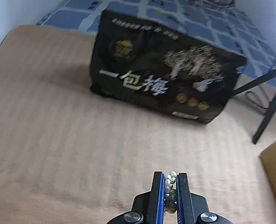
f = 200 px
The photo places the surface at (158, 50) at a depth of 28.7 centimeters.
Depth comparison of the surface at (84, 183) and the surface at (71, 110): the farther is the surface at (71, 110).
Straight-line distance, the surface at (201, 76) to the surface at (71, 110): 21.8 centimeters.
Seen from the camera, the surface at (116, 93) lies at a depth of 33.9 centimeters.
